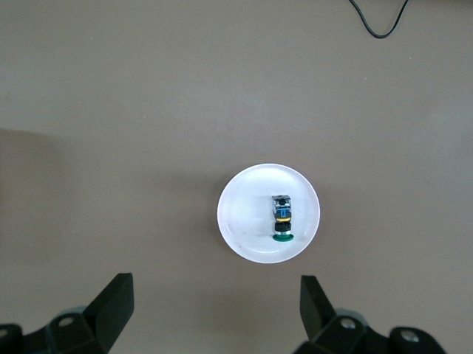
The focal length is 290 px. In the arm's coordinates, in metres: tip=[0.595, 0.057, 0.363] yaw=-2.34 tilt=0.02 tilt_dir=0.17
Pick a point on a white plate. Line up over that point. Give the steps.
White plate: pixel (245, 217)
Going straight down, the gripper lands at: (234, 190)
Offset right in the picture ≈ 0.020 m
Offset up in the picture ≈ -0.051 m
Picture right, in the arm's axes = (cos(yaw), sin(yaw)) = (cos(-2.34), sin(-2.34)) = (-0.696, -0.718)
Picture up, in the arm's axes = (-sin(yaw), cos(yaw)) = (0.718, -0.696)
Move = offset right × picture right + offset up × picture up = 0.020 × (-0.696, -0.718) + (-0.051) × (0.718, -0.696) = (-0.051, 0.021) m
Goal = tip + move = (0.595, 0.057) + (-0.051, 0.021) = (0.544, 0.078) m
Distance to move = √((-0.051)² + 0.021²) = 0.055 m
Lined up already (within 0.02 m)? 0.055 ≥ 0.02, so no
